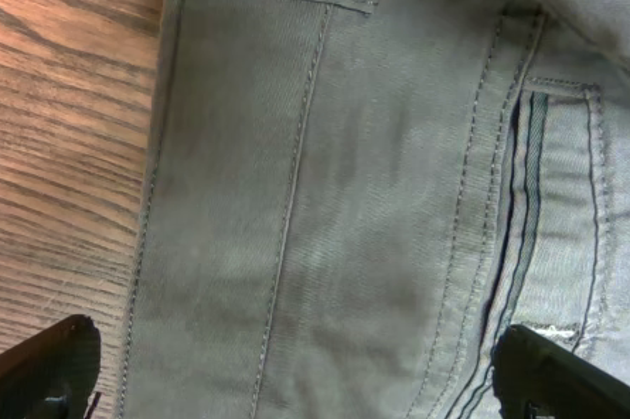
Question: The gripper must shift which way to line up with the grey cloth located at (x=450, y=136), left or right? Reply in plain English.
Answer: For the grey cloth, it's right.

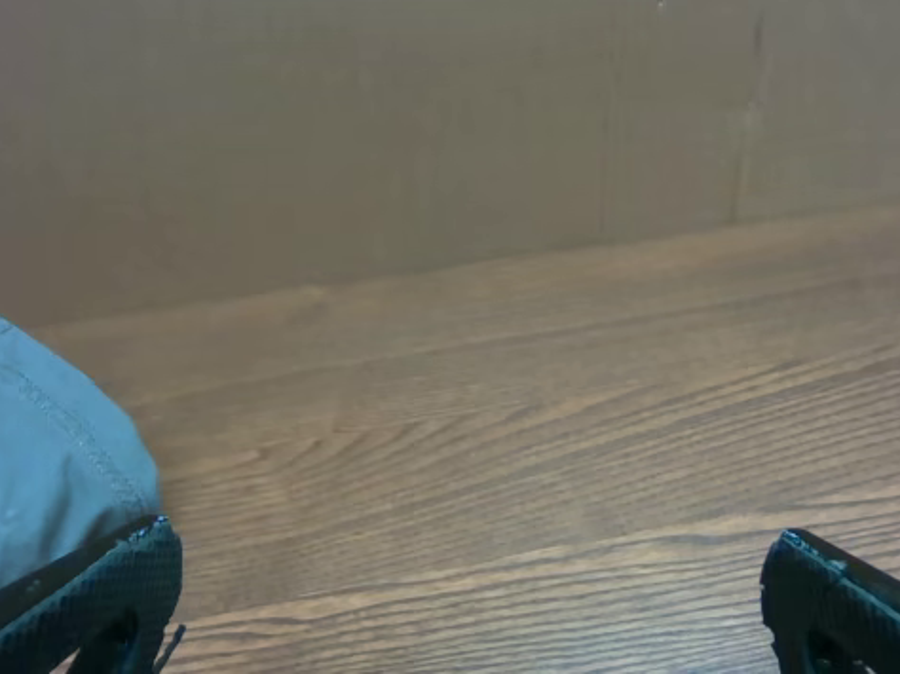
Question: The gripper must shift which way to line up with the grey cloth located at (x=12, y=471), left or right? Reply in plain English.
Answer: For the grey cloth, it's left.

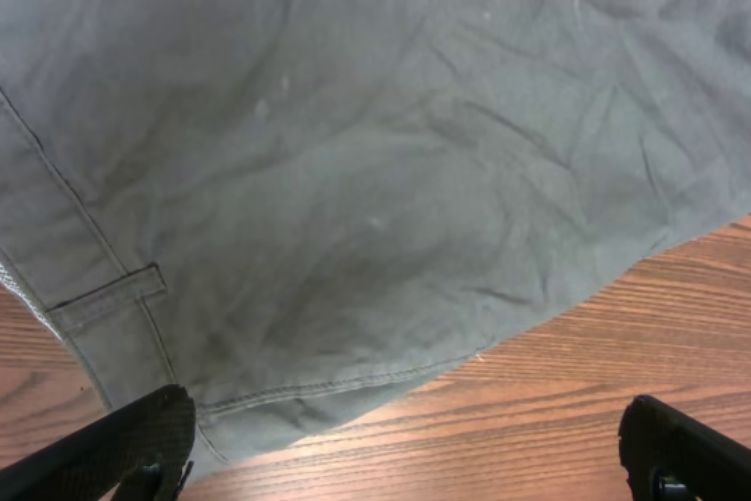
Question: The gripper must shift which way to line up with the grey cloth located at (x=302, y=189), left or right? Reply in plain English.
Answer: For the grey cloth, it's left.

